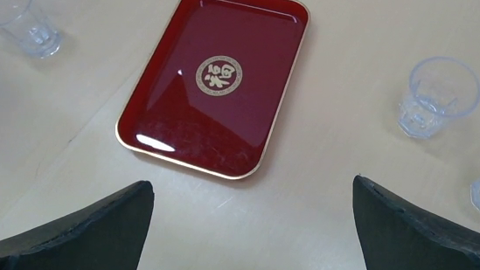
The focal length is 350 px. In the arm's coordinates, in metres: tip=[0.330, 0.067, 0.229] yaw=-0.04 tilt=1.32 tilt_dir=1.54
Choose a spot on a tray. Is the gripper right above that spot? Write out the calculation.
Tray: at (214, 78)
Spot straight below the gripper: (267, 253)
Gap right in the image ≈ -0.060 m
Gap up in the image ≈ 0.197 m
Image right, in the arm's axes = (cos(yaw), sin(yaw)) = (cos(-0.04), sin(-0.04)) = (0.999, -0.040)
Image up, in the arm's axes = (-sin(yaw), cos(yaw)) = (0.040, 0.999)
Move = gap right × image right + gap up × image up = -0.060 × (0.999, -0.040) + 0.197 × (0.040, 0.999) = (-0.052, 0.199) m
New position = tip + move = (0.330, 0.067) + (-0.052, 0.199) = (0.278, 0.266) m
Distance to move = √((-0.052)² + 0.199²) = 0.206 m
Lined up (within 0.02 m)? 0.206 ≥ 0.02, so no
